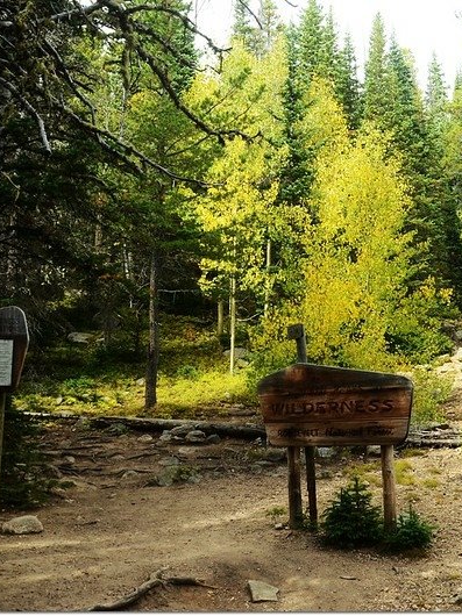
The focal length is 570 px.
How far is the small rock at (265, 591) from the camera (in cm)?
507.0
